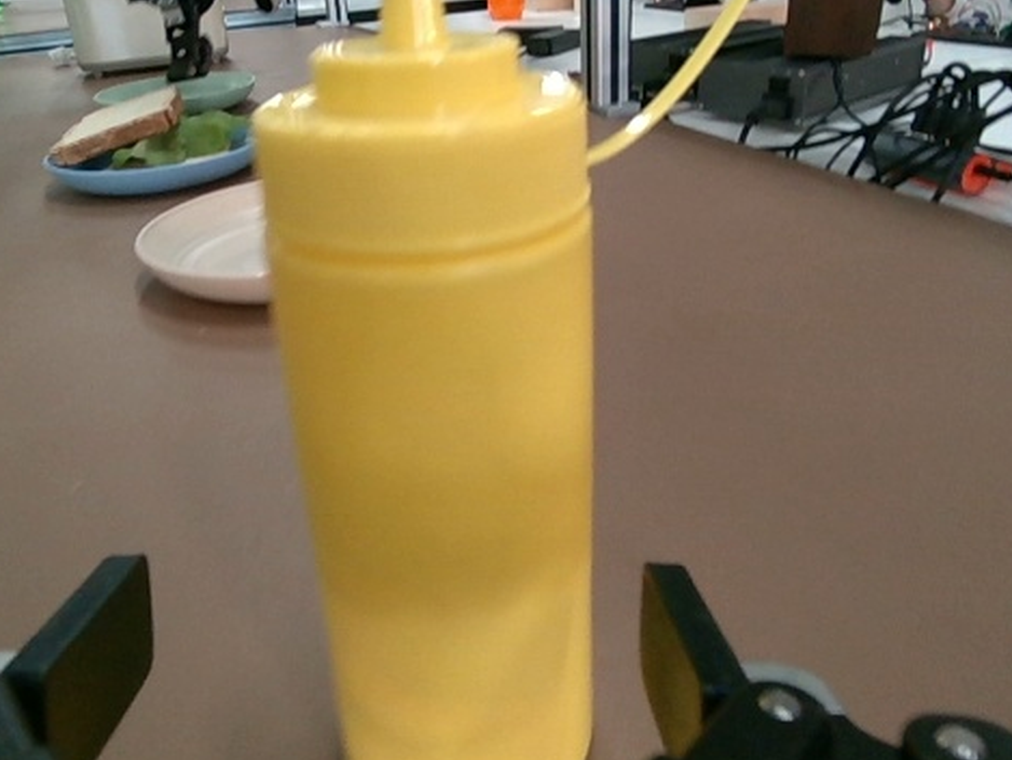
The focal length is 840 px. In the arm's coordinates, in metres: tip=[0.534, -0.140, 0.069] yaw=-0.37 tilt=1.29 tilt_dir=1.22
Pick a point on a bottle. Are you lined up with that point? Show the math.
Bottle: pixel (434, 402)
Spot straight below the gripper: (403, 579)
Gap right in the picture ≈ 0.010 m
Gap up in the picture ≈ -0.010 m (measured parallel to the ground, though from here the point appears above the landing spot)
Picture right, in the arm's axes = (cos(yaw), sin(yaw)) = (cos(-0.37), sin(-0.37)) = (0.932, -0.362)
Picture up, in the arm's axes = (-sin(yaw), cos(yaw)) = (0.362, 0.932)
Move = gap right · picture right + gap up · picture up = 0.010 · (0.932, -0.362) + (-0.010) · (0.362, 0.932) = (0.006, -0.013) m
Target = tip + move = (0.534, -0.140) + (0.006, -0.013) = (0.540, -0.153) m
Distance to move = √(0.006² + (-0.013)²) = 0.014 m
Lined up (within 0.02 m)? 0.014 < 0.02, so yes
